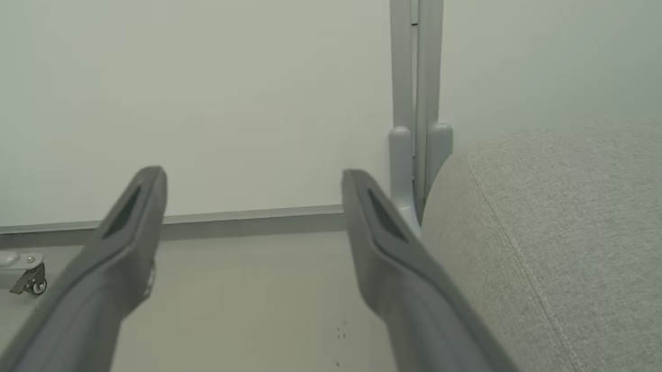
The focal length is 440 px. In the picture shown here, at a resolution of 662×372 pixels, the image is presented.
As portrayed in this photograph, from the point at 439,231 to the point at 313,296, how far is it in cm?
35.0

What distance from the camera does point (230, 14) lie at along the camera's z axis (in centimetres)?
71.0

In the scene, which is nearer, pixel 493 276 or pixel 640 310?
pixel 640 310

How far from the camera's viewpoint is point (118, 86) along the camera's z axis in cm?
75.9

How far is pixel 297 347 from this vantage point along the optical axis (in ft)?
2.38

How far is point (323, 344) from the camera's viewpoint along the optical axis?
0.73m

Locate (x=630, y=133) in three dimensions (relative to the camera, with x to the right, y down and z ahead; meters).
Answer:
(0.285, -0.052, 0.485)

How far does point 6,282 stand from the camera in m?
0.84

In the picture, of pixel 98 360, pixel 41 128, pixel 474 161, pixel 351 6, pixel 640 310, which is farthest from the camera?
pixel 41 128

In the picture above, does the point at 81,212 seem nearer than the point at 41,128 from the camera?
No

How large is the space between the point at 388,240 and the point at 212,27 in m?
0.72

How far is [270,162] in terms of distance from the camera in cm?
86.0

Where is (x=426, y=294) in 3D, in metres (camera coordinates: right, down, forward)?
(0.015, 0.018, 0.082)

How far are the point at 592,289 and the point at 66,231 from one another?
3.289 ft

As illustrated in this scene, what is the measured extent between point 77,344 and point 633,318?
0.34m

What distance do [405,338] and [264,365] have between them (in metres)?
0.68

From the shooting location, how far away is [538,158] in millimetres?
483

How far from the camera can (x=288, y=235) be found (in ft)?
3.16

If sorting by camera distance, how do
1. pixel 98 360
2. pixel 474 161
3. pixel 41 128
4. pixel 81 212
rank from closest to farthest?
pixel 98 360
pixel 474 161
pixel 41 128
pixel 81 212

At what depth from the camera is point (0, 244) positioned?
941mm

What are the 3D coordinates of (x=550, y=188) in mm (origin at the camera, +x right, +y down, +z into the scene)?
(190, 1, 438)

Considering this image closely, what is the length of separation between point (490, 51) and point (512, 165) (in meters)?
0.35
